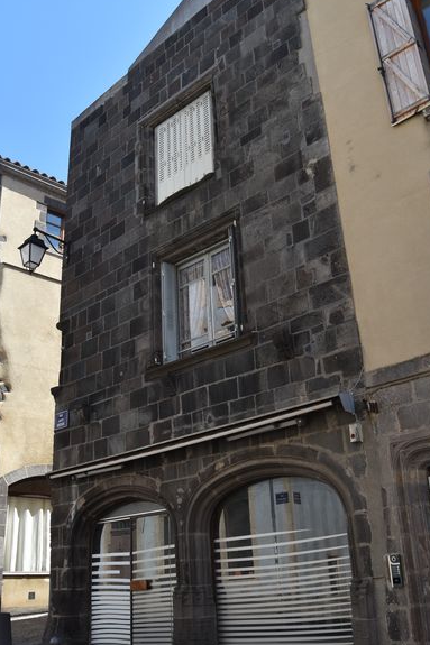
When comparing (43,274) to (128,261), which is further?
(43,274)

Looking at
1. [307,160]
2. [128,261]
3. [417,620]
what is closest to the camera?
[417,620]

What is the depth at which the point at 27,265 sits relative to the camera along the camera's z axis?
1019 cm

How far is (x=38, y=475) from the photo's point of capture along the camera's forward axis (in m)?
13.3

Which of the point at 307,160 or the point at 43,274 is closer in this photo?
the point at 307,160

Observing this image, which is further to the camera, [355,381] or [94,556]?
[94,556]

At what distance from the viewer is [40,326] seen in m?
14.6

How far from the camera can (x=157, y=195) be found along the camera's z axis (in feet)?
33.1

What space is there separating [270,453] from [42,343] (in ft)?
27.9

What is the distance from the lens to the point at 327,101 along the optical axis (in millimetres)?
7962

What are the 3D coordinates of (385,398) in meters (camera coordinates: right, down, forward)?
(1.61, 0.72, 6.46)

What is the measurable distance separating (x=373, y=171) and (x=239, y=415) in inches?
119

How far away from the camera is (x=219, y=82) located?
9613 millimetres

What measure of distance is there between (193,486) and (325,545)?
1761 millimetres

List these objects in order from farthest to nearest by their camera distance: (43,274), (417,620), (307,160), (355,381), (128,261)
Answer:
(43,274) → (128,261) → (307,160) → (355,381) → (417,620)

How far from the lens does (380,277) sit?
683 centimetres

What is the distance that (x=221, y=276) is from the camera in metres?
8.83

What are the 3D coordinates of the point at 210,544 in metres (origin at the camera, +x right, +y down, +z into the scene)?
(-0.05, 2.55, 7.76)

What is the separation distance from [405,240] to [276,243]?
1716mm

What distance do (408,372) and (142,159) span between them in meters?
5.88

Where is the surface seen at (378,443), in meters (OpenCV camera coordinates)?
(1.54, 1.14, 6.39)

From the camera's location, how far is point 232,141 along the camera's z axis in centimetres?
906

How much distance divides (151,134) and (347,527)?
680 cm
